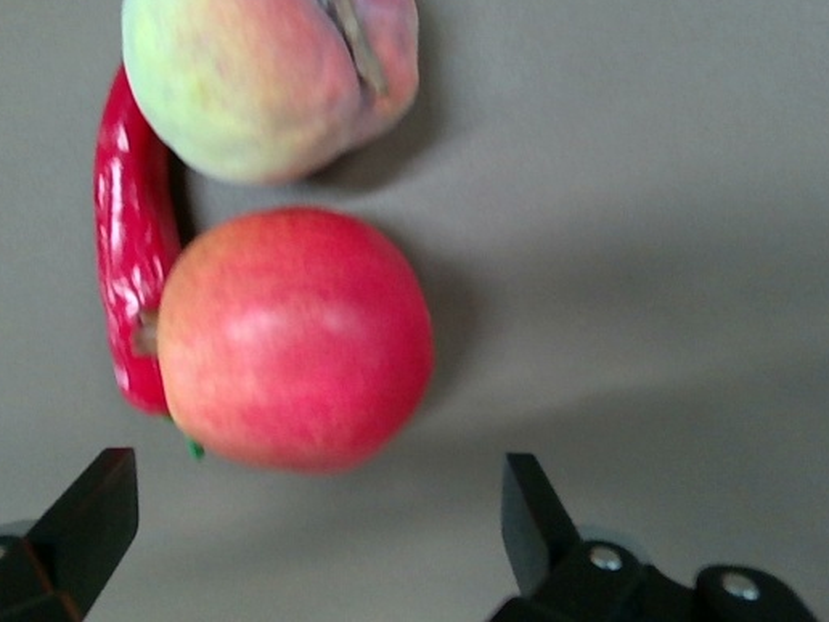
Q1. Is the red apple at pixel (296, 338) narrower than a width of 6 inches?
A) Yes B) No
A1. A)

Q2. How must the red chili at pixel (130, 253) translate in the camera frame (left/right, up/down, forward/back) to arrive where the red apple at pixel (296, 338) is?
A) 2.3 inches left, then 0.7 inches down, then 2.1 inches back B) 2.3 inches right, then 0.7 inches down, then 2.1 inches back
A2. B)

